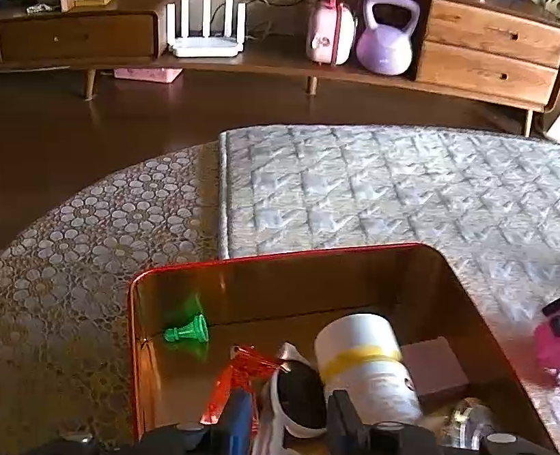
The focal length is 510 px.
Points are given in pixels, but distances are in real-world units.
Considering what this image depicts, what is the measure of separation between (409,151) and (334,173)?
102 millimetres

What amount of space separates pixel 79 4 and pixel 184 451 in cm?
171.5

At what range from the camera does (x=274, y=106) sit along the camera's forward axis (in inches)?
67.52

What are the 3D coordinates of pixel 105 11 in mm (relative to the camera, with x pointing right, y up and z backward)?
(-550, 695, -1464)

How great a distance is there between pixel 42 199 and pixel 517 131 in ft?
5.18

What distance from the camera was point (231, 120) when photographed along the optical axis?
162.6cm

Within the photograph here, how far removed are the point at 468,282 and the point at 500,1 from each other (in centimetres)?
154.4

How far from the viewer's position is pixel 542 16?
1464mm

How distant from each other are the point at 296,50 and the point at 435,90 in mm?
489

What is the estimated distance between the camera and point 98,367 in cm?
29.0

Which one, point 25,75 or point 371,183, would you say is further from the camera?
point 25,75

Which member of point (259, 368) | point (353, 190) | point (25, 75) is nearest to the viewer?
point (259, 368)

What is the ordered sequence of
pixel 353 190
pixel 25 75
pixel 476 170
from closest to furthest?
1. pixel 353 190
2. pixel 476 170
3. pixel 25 75

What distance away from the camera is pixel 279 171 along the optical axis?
449 mm

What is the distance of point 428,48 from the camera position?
150.8cm

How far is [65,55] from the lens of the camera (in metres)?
1.55

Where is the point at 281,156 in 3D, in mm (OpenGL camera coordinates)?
(1, 65, -465)

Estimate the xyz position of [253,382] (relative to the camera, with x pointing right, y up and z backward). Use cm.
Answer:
(-1.4, -7.9, -25.5)

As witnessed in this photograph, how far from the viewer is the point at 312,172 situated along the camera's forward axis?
452mm

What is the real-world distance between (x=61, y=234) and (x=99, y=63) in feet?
4.53

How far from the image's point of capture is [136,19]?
1.49 meters

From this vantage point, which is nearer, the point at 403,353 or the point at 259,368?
the point at 259,368

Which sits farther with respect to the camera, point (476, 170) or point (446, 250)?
point (476, 170)
